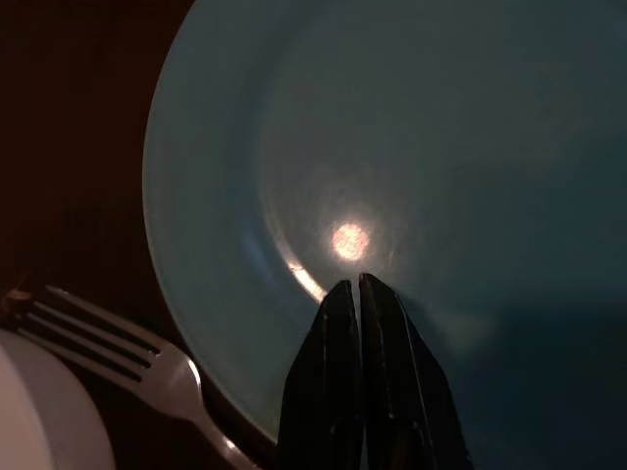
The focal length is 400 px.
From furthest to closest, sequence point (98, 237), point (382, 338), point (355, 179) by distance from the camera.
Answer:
point (98, 237) > point (355, 179) > point (382, 338)

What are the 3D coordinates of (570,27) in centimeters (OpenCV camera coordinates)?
(7.1, -5.8, 10.8)

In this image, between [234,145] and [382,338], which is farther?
[234,145]

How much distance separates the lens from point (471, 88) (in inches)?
4.12

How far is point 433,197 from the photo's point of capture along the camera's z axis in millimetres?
109

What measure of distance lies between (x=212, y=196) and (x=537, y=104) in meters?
0.094

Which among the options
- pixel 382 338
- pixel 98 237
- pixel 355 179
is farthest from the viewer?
pixel 98 237

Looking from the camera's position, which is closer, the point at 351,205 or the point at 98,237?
the point at 351,205

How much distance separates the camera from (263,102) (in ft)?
0.387

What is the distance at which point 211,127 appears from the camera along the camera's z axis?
0.120 meters

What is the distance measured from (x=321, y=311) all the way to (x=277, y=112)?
0.065 metres

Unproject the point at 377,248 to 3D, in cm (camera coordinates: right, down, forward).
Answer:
(1.9, 0.4, 11.7)

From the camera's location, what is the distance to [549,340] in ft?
0.326

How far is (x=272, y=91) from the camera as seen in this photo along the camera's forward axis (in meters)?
0.117

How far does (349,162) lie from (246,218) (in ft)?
0.116

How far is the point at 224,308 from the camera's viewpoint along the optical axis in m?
0.126

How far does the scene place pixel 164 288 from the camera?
0.115m

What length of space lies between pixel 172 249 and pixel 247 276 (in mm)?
24

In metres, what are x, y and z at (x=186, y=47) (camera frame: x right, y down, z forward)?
(-0.047, -0.070, 0.147)

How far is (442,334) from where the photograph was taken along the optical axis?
0.385 ft

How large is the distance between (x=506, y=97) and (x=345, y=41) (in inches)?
1.81

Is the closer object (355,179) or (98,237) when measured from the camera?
(355,179)

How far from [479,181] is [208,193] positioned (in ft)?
0.255
